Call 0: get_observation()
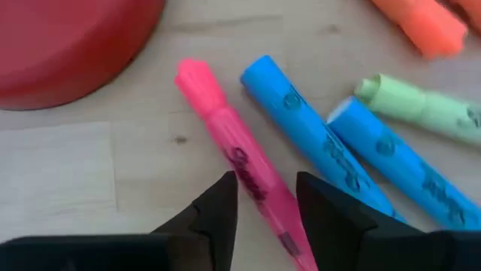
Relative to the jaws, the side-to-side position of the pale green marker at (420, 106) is 3.1 in right.
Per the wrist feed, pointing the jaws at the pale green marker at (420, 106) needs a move up.
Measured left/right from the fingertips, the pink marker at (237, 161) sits 0.5 in left.
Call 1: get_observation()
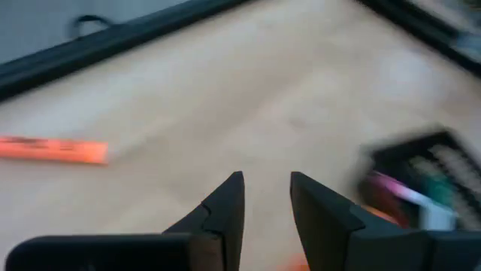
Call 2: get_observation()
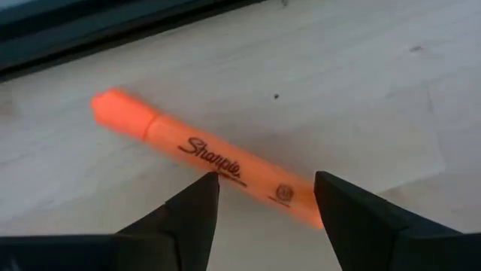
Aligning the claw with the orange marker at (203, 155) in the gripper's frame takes 1.1 in left and 0.4 in up.
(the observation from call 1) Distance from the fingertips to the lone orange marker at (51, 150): 8.1 in.
